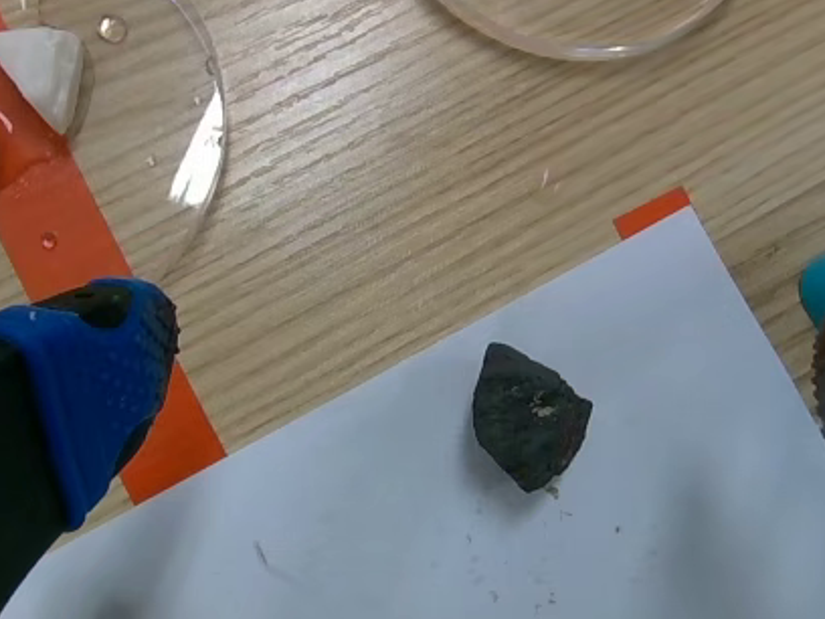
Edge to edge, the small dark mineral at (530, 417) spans 24 millimeters.
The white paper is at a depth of 166 millimeters.
